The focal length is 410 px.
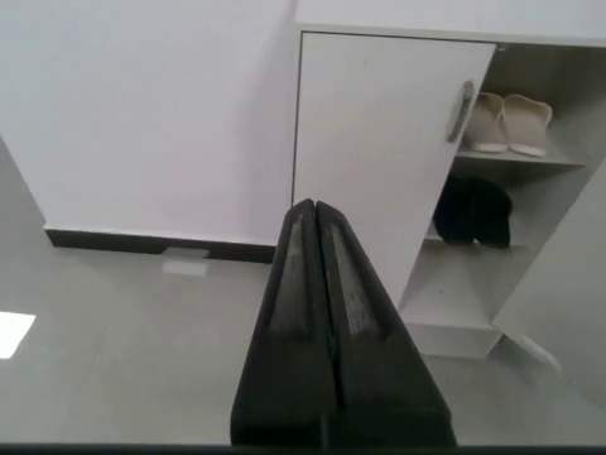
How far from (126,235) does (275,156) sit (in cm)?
49.8

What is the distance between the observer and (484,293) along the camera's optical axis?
3.241 ft

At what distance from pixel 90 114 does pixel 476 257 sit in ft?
3.225

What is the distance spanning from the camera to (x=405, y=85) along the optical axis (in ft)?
1.793

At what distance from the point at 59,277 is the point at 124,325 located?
10.20 inches

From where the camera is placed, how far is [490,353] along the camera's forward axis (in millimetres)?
1038

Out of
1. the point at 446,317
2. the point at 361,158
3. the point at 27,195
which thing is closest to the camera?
the point at 361,158

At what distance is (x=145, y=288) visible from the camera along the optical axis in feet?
3.542

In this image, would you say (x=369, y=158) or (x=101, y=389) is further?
(x=101, y=389)

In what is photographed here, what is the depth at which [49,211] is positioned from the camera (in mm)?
1062

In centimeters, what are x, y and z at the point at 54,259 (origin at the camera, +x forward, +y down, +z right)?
(112.4, 9.2, -70.6)

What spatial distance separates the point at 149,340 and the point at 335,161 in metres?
0.662

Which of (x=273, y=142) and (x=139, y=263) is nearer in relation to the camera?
(x=273, y=142)

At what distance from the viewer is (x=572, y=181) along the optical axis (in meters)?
0.713

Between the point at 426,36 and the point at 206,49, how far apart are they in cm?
44.2

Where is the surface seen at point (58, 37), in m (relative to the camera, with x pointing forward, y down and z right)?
(0.759, -0.363, -0.467)

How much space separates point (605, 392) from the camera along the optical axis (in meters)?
0.783

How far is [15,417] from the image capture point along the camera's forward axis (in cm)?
82.0

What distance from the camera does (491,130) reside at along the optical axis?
2.365 ft

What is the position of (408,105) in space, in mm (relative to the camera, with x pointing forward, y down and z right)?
(566, -165, 141)

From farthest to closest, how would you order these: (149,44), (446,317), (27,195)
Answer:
(27,195) > (446,317) > (149,44)

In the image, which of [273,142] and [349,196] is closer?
[349,196]

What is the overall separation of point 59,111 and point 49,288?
1.573 feet
